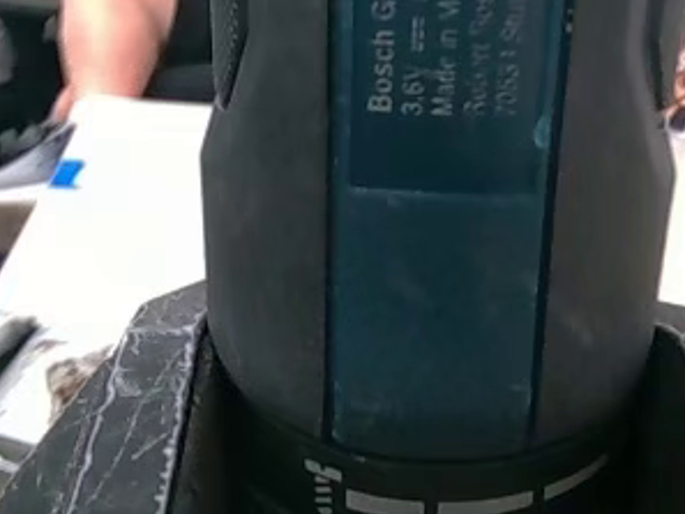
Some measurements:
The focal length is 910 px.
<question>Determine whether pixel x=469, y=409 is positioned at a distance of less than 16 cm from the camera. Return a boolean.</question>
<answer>true</answer>
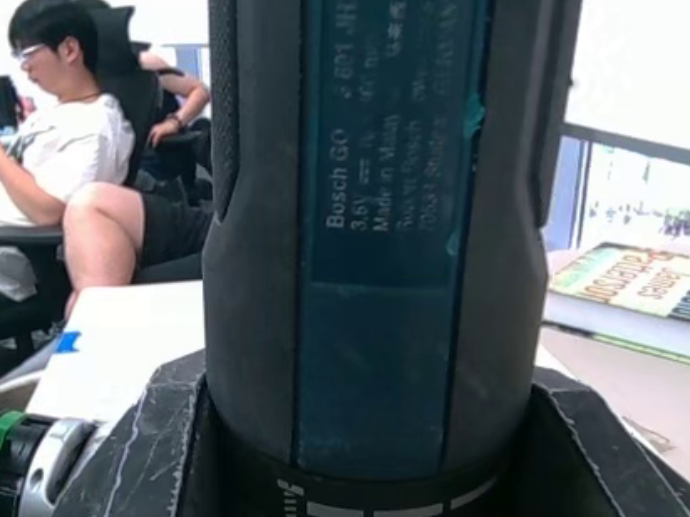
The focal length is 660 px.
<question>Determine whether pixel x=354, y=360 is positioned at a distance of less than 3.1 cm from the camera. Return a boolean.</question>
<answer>false</answer>
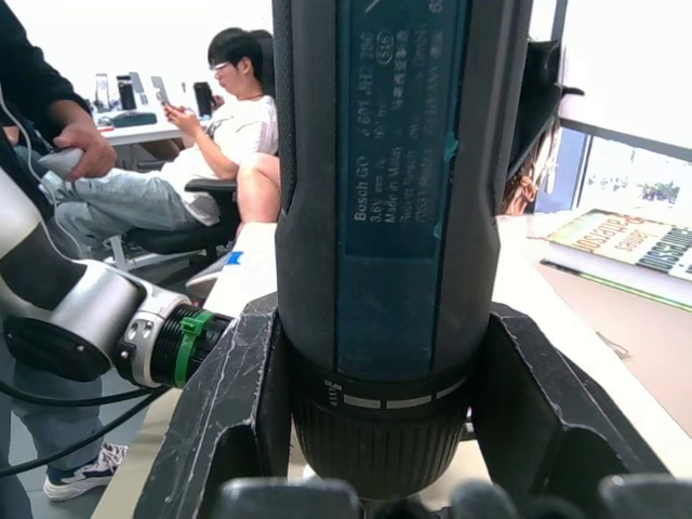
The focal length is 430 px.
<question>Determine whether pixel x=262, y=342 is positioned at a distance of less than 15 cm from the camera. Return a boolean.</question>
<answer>true</answer>
